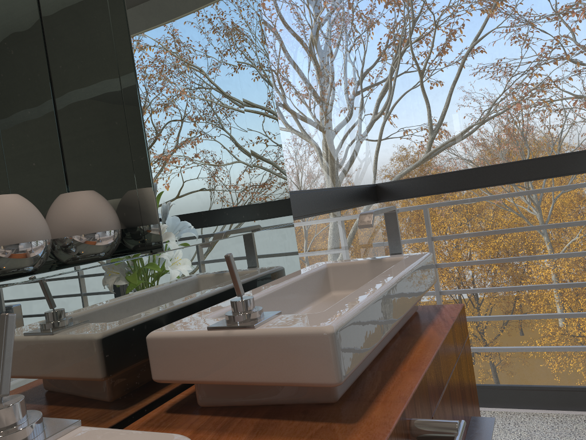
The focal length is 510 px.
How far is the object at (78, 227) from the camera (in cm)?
96.3
